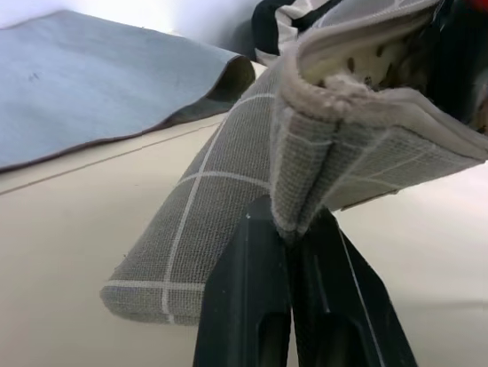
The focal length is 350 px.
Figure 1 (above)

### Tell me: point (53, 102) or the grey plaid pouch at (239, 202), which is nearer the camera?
the grey plaid pouch at (239, 202)

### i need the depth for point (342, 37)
7.0 centimeters

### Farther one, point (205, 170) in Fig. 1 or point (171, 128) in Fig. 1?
point (171, 128) in Fig. 1

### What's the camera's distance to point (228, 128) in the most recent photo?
13.3 centimeters

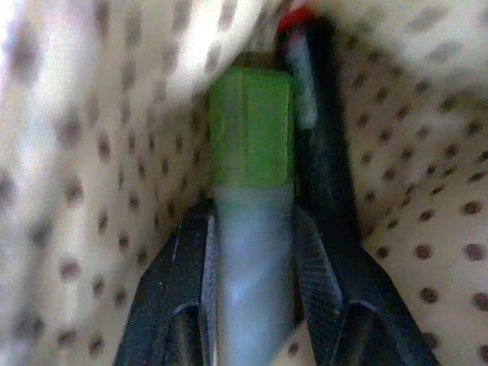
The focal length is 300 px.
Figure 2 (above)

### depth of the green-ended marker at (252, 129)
8.4 centimeters

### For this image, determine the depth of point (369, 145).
9.8 centimeters

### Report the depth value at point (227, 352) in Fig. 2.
9.2 centimeters

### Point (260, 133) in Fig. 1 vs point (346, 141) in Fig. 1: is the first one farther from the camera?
yes

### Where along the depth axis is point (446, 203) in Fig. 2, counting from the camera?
7.6 centimeters

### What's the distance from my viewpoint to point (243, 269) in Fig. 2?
9.0 centimeters

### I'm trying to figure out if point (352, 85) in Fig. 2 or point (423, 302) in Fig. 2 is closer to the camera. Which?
point (423, 302) in Fig. 2

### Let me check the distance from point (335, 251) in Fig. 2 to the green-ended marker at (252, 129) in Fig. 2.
3.8 centimeters

